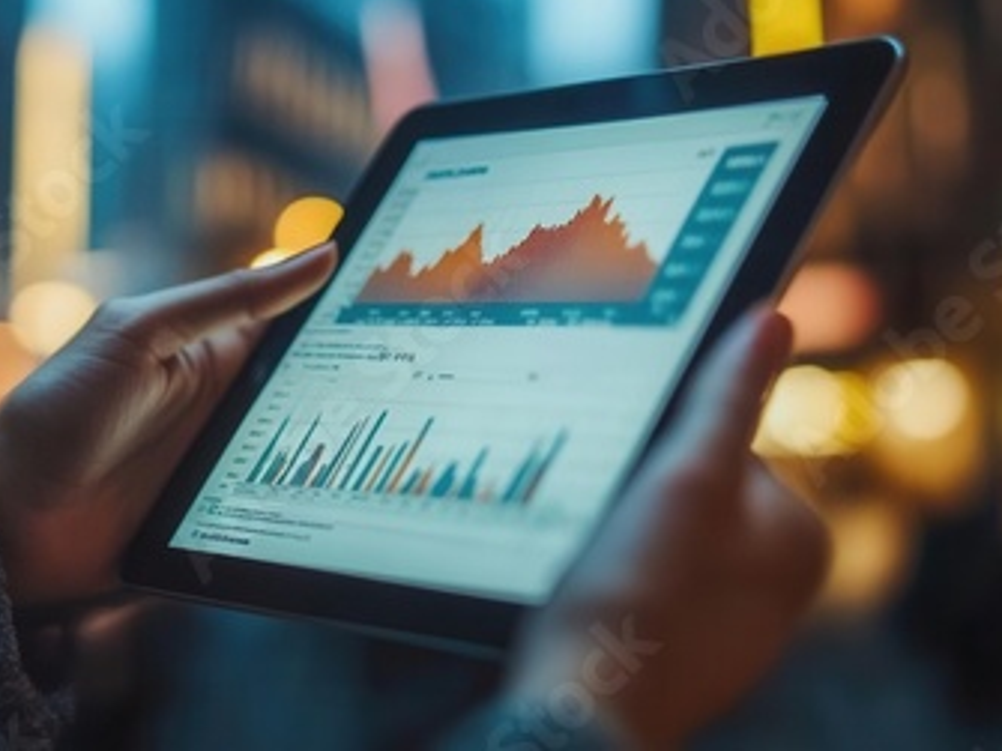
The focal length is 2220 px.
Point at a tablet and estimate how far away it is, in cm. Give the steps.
Position in the image: (501, 339)
Endpoints: (177, 596), (889, 40)
Span in pixels = sqrt((889 - 177)^2 + (596 - 40)^2) = 903 px
Real span: about 27.5 cm
Distance from the camera = focal length * real span / span in pixels = 2220 * 27.5 / 903 = 67.6 cm
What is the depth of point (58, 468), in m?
0.80
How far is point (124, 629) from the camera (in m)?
0.80
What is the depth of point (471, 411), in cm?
66.8
